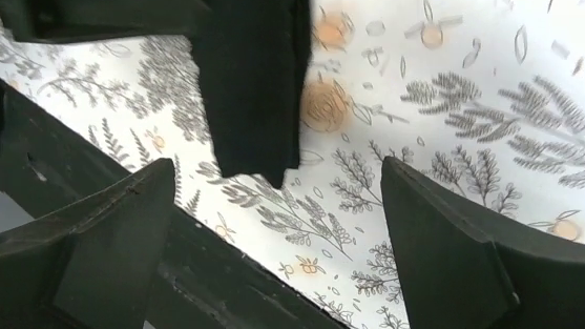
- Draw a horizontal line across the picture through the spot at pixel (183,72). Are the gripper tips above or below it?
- In the picture, the gripper tips are below the spot at pixel (183,72).
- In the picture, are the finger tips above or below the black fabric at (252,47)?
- In the picture, the finger tips are below the black fabric at (252,47).
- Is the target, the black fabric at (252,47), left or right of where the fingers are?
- Pretty sure it's left.
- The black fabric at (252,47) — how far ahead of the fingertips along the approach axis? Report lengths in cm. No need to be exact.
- 7cm along the approach axis.
